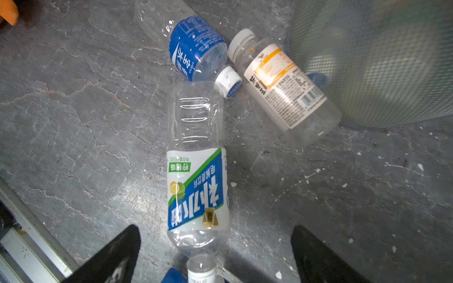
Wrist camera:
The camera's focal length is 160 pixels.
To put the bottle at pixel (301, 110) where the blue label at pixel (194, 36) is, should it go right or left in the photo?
Left

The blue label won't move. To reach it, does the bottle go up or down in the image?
Up

